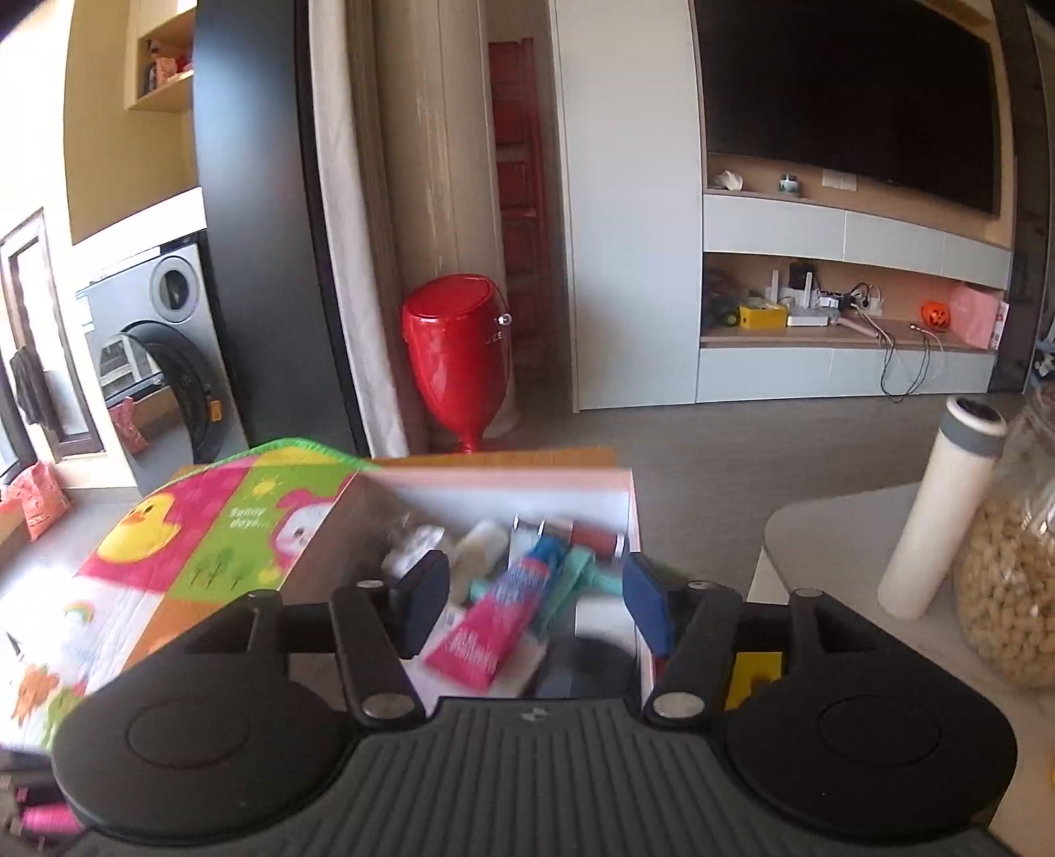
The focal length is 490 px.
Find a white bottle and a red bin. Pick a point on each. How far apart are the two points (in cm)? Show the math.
White bottle: at (942, 514), depth ≈ 32.5 cm
Red bin: at (461, 356), depth ≈ 114.3 cm
Gap across the image ≈ 60.1 cm
Depth gap = 114.3 - 32.5 = 81.8 cm
Total distance = √(gap across the image² + depth gap²) = √(60.1² + 81.8²) = 101.5 cm
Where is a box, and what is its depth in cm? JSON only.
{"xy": [620, 478], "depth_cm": 31.8}
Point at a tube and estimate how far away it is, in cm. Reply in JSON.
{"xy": [501, 619], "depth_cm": 24.0}
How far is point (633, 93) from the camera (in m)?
1.227
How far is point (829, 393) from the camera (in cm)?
171.8
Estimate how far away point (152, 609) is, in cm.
28.4
